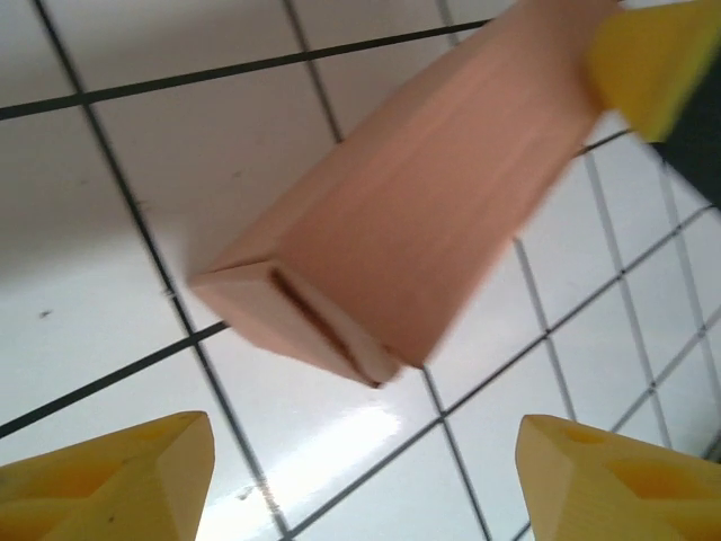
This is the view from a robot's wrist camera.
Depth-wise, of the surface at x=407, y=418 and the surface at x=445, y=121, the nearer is the surface at x=445, y=121.
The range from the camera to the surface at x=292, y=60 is 209 millimetres.
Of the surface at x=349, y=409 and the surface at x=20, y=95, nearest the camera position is the surface at x=20, y=95.
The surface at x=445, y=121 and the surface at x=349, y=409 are 149 millimetres apart.
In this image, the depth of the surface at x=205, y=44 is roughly 189 millimetres.
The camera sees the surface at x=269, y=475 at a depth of 195 millimetres.
